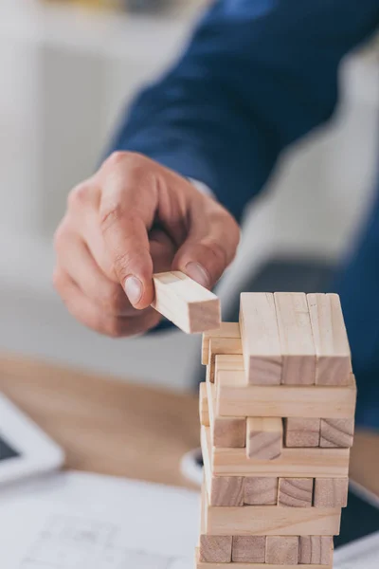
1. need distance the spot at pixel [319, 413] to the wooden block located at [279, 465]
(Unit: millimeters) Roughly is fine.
~36 millimetres.
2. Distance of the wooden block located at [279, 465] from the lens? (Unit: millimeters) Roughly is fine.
~653 millimetres.
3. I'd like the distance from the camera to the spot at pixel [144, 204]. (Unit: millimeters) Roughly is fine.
~784 millimetres.
